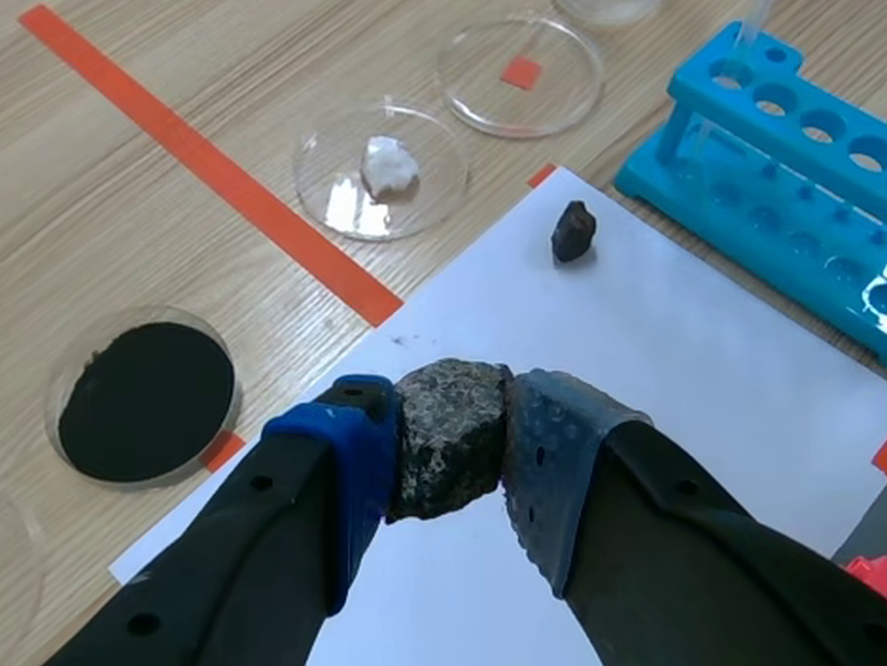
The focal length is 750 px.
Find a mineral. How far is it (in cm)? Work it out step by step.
Pixel: (449, 424)
Opposite edges: (446, 513), (455, 358)
Apparent size = sqrt((455 - 446)^2 + (513 - 358)^2) = 155 px
Actual size: about 3.0 cm
Distance from the camera = focal length * actual size / apparent size = 750 * 3.0 / 155 = 14.5 cm
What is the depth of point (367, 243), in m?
0.37
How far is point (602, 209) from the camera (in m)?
0.37
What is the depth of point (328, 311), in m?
0.35
